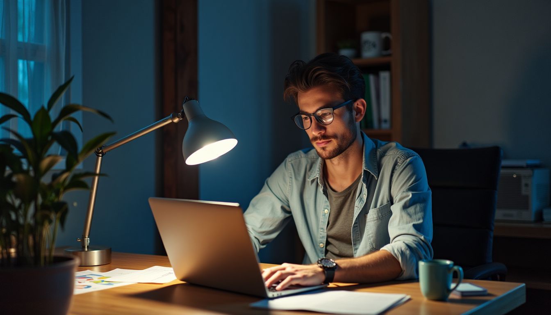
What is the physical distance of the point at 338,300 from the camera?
3.81 feet

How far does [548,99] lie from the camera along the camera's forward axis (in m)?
2.96

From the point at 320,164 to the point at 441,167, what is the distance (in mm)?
445

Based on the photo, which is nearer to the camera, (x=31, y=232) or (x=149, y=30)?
(x=31, y=232)

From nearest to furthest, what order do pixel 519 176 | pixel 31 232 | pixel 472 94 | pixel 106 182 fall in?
pixel 31 232
pixel 106 182
pixel 519 176
pixel 472 94

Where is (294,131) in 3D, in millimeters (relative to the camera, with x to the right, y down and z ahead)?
(120, -164, 3531)

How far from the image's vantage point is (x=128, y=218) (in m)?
2.37

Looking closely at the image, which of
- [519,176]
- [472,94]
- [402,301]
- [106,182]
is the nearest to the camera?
[402,301]

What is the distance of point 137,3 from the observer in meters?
2.37

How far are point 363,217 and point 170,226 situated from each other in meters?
0.71

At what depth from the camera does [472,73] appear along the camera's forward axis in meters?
3.17

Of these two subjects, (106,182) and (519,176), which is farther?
(519,176)

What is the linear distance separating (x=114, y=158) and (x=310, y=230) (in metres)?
0.87

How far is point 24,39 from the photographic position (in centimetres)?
197

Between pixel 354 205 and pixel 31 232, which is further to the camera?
pixel 354 205

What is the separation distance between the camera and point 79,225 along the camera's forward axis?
2.12m

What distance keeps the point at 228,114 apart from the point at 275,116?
0.47 m

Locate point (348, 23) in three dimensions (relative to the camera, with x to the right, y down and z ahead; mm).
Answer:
(440, -811, 3395)

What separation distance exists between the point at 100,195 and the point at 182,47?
741mm

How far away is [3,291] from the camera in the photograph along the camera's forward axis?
979mm

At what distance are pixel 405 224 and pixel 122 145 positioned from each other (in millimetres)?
1264

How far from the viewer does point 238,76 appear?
304 centimetres

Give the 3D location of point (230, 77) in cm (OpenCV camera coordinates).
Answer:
(-24, -42, 297)
